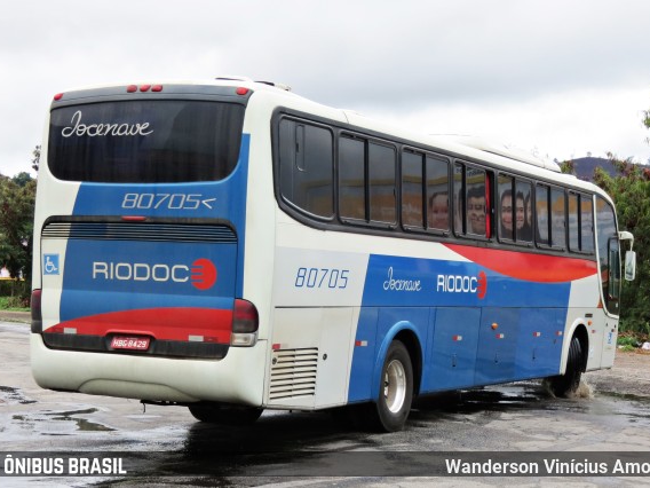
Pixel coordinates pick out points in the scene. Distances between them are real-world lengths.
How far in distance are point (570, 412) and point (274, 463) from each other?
6494 millimetres

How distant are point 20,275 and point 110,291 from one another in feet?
141

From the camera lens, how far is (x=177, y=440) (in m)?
11.6

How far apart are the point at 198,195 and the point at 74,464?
2563 millimetres

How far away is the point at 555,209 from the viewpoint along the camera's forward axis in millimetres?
17377

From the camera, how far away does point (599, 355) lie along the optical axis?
62.2 ft

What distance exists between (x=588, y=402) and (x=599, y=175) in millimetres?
19332

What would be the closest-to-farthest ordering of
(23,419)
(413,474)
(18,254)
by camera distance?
(413,474), (23,419), (18,254)

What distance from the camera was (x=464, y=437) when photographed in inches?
493

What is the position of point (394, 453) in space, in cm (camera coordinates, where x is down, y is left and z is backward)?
(201, -67, -1106)

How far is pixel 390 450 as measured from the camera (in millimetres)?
11222

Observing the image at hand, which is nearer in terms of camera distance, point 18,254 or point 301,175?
point 301,175

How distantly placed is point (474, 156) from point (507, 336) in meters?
2.58

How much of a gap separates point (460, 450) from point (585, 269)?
304 inches

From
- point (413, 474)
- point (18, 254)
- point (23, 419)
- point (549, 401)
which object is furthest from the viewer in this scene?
point (18, 254)

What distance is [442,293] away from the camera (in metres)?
13.7

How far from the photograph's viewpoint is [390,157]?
1265cm

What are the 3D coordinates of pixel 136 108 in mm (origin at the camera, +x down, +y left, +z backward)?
(-1268, 1760, -10710)

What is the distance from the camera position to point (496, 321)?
15215 mm

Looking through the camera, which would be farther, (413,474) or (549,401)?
(549,401)

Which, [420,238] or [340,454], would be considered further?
[420,238]

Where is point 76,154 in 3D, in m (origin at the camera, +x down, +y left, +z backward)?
(-0.86, 2.38, -10.93)

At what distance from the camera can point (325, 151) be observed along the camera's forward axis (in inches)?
446
